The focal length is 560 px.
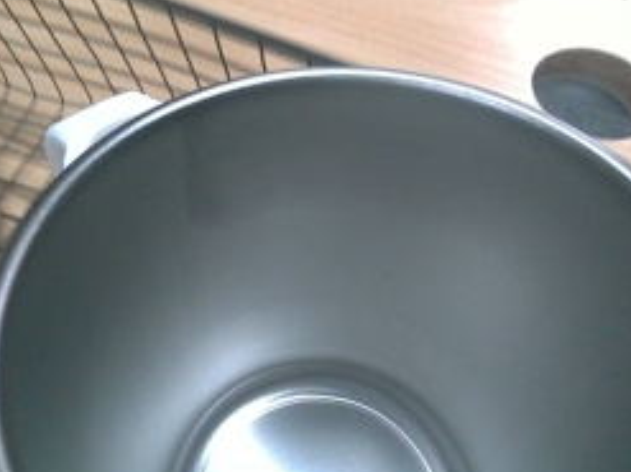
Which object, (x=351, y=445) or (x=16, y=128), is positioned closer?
(x=351, y=445)

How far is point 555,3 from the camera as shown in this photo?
0.845 feet

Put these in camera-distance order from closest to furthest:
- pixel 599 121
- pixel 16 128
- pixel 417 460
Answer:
pixel 417 460
pixel 16 128
pixel 599 121

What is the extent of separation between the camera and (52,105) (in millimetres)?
217

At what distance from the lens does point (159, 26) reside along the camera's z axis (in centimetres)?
24.3

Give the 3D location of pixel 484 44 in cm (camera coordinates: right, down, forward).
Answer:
(7.2, -8.2, 24.4)

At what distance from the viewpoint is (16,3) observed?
0.246m

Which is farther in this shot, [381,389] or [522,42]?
[522,42]

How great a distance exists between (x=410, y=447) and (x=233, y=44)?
7.29 inches

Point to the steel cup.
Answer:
(381, 322)

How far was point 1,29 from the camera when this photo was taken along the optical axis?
0.238 m

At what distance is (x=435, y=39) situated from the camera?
0.800 feet

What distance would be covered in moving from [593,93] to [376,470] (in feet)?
0.669

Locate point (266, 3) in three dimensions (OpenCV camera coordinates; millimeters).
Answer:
(-22, -106, 253)

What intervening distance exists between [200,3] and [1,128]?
104 mm

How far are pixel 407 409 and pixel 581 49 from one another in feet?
0.648

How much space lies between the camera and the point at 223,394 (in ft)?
0.369

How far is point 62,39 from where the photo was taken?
0.237m
